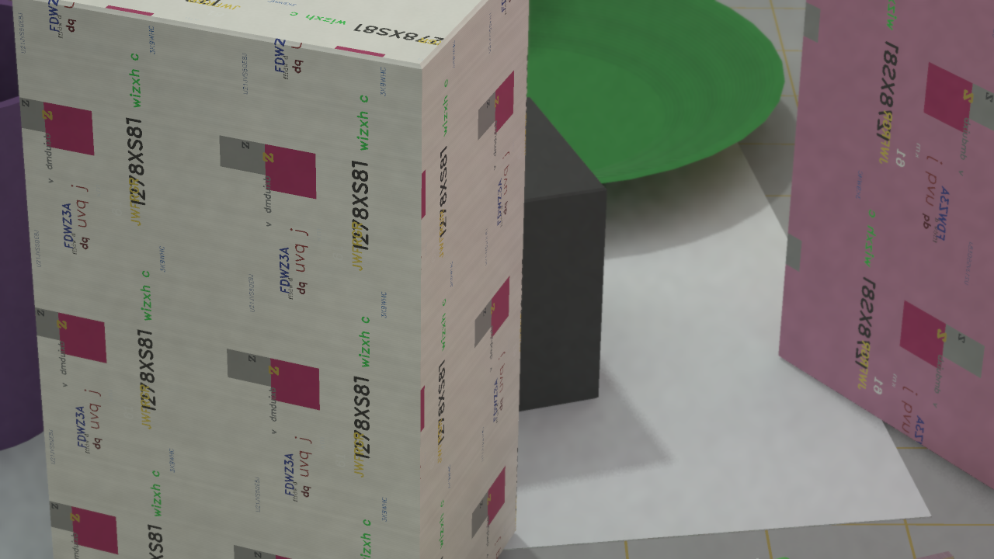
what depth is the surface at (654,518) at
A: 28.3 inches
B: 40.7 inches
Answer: A
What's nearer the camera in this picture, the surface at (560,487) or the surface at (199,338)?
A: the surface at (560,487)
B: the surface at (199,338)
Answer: B
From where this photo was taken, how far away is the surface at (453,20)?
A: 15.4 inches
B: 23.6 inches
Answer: B
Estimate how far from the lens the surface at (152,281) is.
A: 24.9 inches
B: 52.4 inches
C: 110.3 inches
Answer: A
